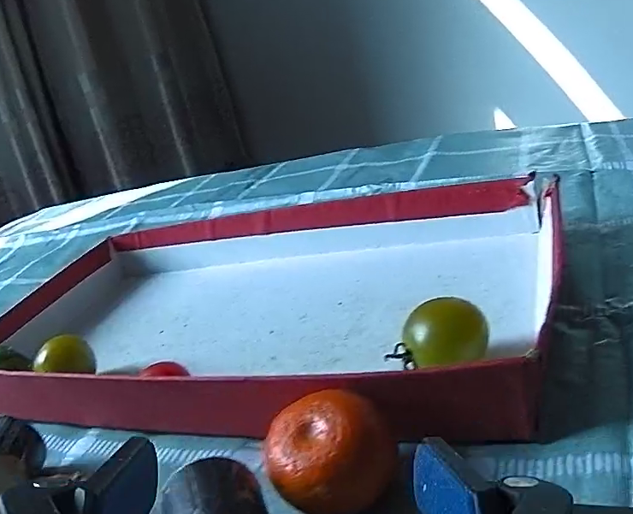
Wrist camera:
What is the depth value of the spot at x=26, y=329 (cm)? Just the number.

38.5

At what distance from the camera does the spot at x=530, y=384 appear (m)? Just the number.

0.205

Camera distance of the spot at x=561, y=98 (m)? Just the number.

1.050

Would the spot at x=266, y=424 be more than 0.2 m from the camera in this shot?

yes

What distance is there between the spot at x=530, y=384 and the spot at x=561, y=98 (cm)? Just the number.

97.4

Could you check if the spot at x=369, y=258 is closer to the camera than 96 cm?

yes

